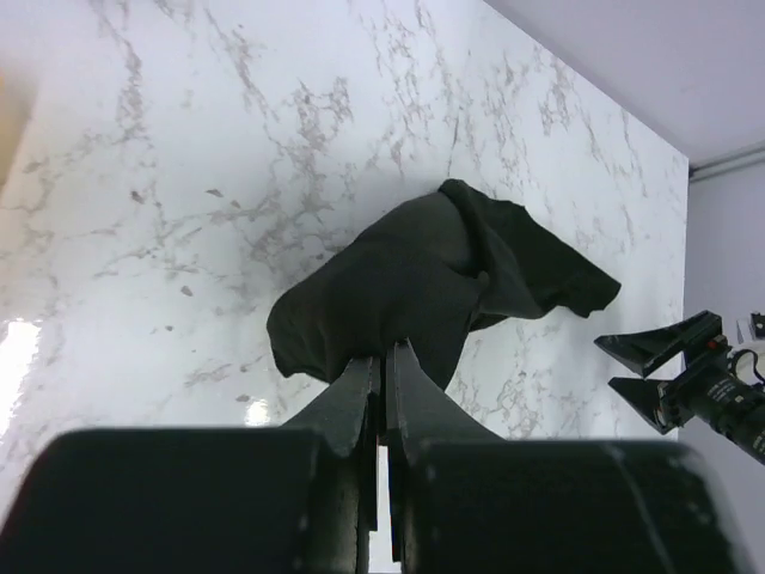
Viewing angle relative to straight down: 30 deg
